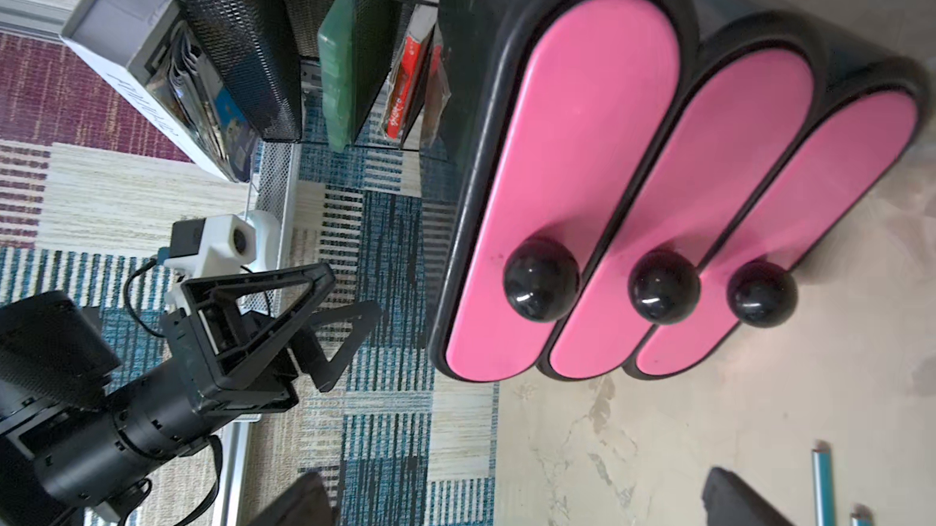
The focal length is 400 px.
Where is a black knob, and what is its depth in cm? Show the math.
Pixel: (663, 288)
Edge pixels: (630, 277), (698, 298)
Apparent size = sqrt((698 - 630)^2 + (298 - 277)^2) = 71 px
Physical size ≈ 2.9 cm
Distance from the camera = focal length * physical size / apparent size = 400 * 2.9 / 71 = 16.3 cm
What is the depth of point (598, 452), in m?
0.391
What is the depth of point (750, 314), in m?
0.197
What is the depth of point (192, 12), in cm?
32.2
